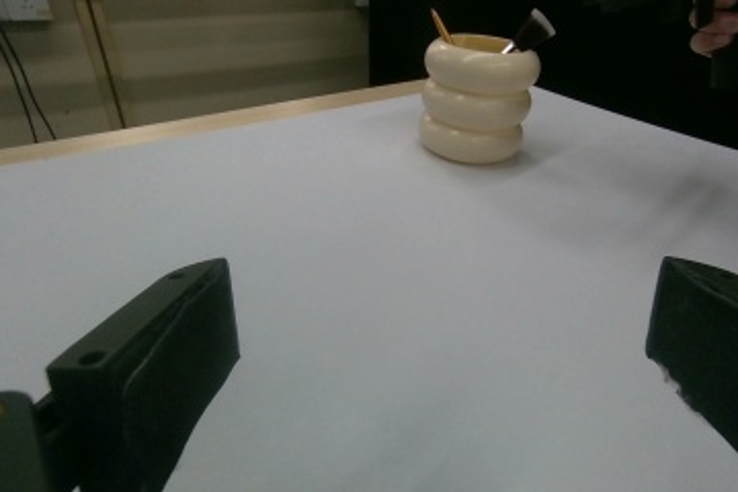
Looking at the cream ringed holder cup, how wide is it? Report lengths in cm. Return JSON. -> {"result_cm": 10}
